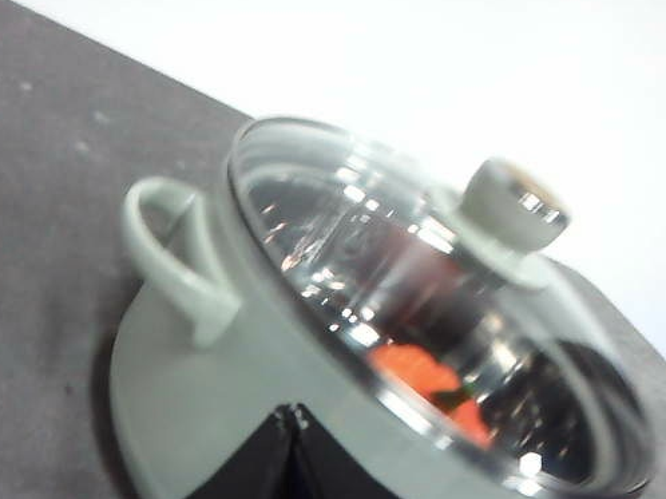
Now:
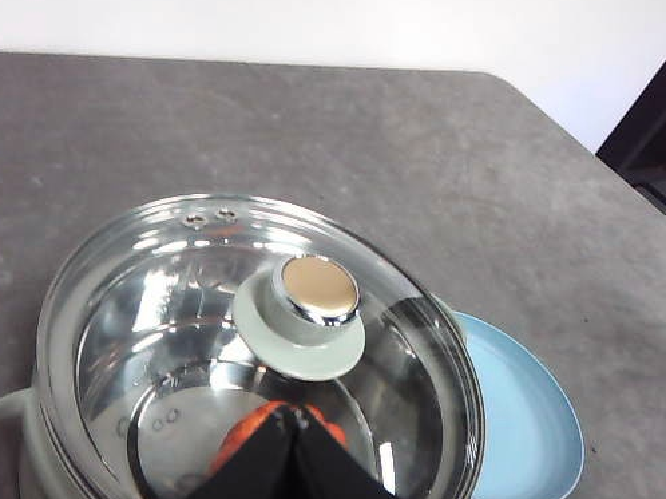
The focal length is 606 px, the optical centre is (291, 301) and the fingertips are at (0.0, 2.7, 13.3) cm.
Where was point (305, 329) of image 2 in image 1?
[515, 214]
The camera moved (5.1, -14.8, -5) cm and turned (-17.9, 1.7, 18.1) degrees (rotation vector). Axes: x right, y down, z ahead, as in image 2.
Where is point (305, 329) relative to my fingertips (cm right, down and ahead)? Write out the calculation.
Same point in image 1: (515, 214)
Lens distortion: small
Corrected for the turn = (515, 214) rotated by (17.9, -1.7, -18.1) degrees = (446, -64)
Shift in y = -64 − 329 = -393 px
Pixels from centre = -64 − 301 = -365 px
Depth = (focal length × move down − pixels from centre × move ahead) ÷ shift = (606 × (-14.8) − (-365) × (-5)) ÷ (-393) = (-8968.8 − 1825) ÷ (-393) = -10793.8 ÷ (-393) = 27.5 cm
Right of the camera = (x − centre x) × depth ÷ focal length = (305 − 291) × 27.5 ÷ 606 = 0.6 cm
Down from the camera = (y − centre y) × depth ÷ focal length = (329 − 301) × 27.5 ÷ 606 = 1.3 cm
Offset = (right, down, depth) − fingertips = (0.6, 1.3, 27.5) − (0.0, 2.7, 13.3) = (0.6, -1.4, 14.2) cm
Between the fingers? no
